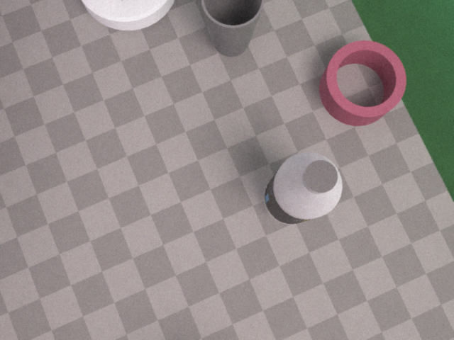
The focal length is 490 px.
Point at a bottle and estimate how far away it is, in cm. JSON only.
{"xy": [303, 189], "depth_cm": 46.4}
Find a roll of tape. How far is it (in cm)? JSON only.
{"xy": [370, 59], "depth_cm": 65.2}
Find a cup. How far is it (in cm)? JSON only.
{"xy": [232, 15], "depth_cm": 65.8}
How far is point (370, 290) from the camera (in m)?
0.627
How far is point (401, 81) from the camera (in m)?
0.620
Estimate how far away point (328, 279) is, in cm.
62.8
